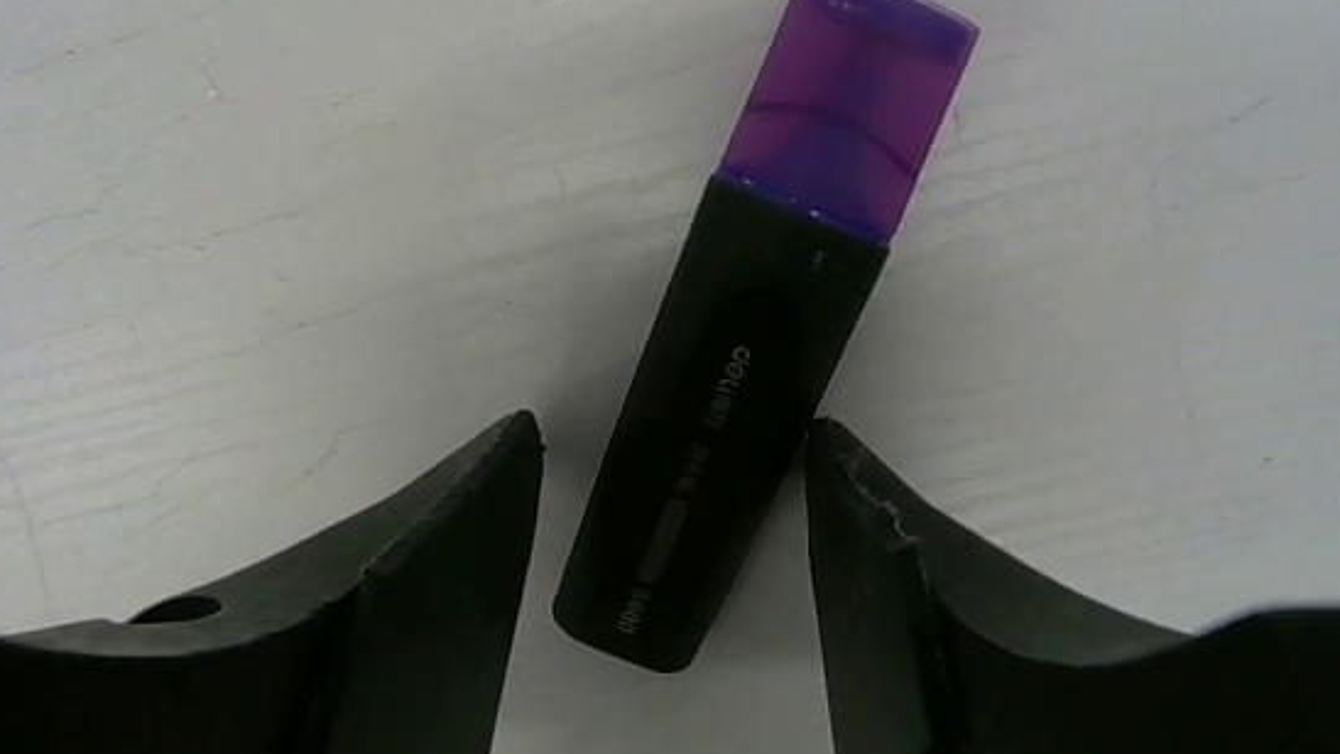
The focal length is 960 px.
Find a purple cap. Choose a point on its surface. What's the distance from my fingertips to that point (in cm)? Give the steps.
Where the fingertips would meet: at (670, 442), depth: about 14.9 cm
Purple cap: at (865, 62), depth: about 12.7 cm
Ahead = object depth - fingertip depth = 12.7 - 14.9 = -2.2 cm
Right of the fingertips: about 2.7 cm
Down from the fingertips: about -5.3 cm
Total distance = sqrt(ahead^2 + right^2 + down^2) = sqrt((-2.2)^2 + 2.7^2 + (-5.3)^2) = 6.3 cm
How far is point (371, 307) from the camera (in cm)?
15.0
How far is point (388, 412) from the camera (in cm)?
15.2
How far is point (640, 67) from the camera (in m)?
0.142
